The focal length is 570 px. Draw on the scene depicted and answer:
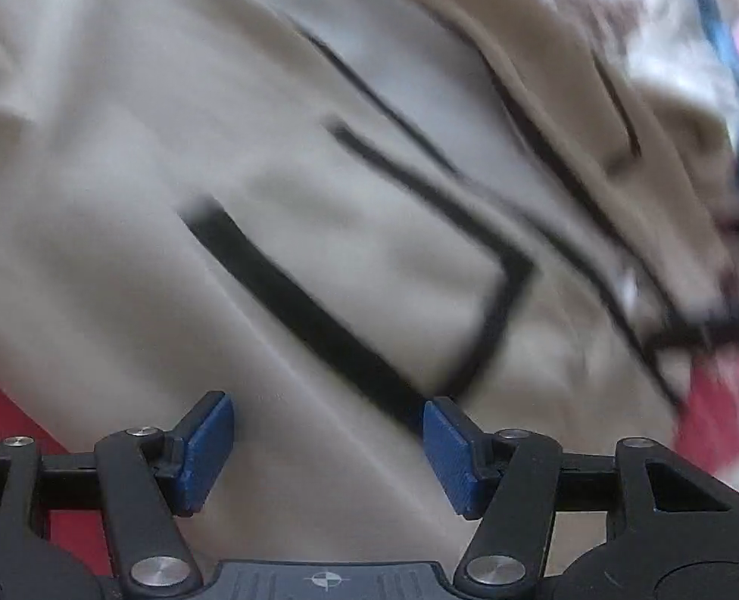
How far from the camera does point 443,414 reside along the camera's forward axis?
127 millimetres

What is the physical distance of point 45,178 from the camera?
0.518 feet

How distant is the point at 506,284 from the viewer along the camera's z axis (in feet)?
0.828

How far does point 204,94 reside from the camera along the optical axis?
234 millimetres

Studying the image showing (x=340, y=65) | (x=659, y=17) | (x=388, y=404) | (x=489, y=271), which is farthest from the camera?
(x=659, y=17)

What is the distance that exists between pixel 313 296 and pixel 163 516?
0.438 feet

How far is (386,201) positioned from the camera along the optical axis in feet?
0.809

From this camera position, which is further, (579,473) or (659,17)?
(659,17)

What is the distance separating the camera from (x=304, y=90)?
0.896 ft

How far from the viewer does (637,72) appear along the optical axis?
559mm

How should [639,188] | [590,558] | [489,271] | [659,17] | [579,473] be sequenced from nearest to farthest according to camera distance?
1. [590,558]
2. [579,473]
3. [489,271]
4. [639,188]
5. [659,17]

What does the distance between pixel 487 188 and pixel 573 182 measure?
0.297ft

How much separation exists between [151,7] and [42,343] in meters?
0.199

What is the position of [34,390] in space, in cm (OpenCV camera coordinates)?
(-9.2, 2.6, 13.4)

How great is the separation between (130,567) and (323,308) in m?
0.145

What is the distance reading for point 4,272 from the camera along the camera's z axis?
13.9cm

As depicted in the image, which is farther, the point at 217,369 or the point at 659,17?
the point at 659,17

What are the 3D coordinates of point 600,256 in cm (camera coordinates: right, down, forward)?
(14.9, -2.6, 33.9)

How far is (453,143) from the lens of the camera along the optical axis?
32.1 centimetres

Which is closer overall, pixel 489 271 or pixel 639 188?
pixel 489 271

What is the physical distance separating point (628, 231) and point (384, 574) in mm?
363

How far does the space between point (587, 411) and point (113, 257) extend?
215 millimetres

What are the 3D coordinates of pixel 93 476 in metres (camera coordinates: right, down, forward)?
(-0.048, 0.032, 0.086)
